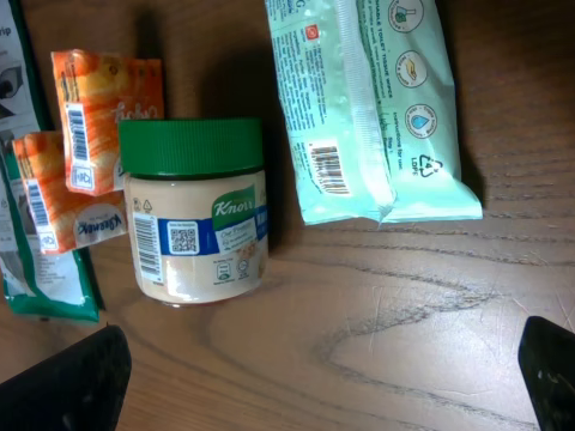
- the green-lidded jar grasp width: 0.058 m
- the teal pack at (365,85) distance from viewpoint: 0.150 m
